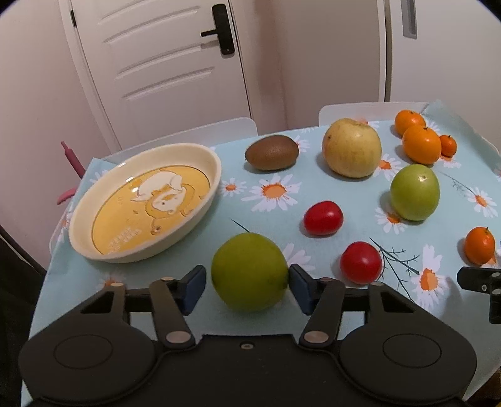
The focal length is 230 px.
If the green fruit at (249, 266) and the red fruit at (360, 263) were both measured, the longer would be the green fruit.
direction to move the light blue daisy cloth at (423, 257) to reach the green fruit at (249, 266), left or right: left
In the frame, the cream plate at (148, 202) relative to the light blue daisy cloth at (423, 257) is on the left.
The green fruit at (249, 266) is the target; the vertical direction the cream plate at (148, 202) needs to travel in the image is down.
direction to move the red fruit at (360, 263) to reach the cream plate at (148, 202), left or right: left
toward the cream plate at (148, 202), the camera-relative depth direction for the green fruit at (249, 266): farther
Relative to the cream plate at (148, 202), the light blue daisy cloth at (423, 257) in camera depth is closer.
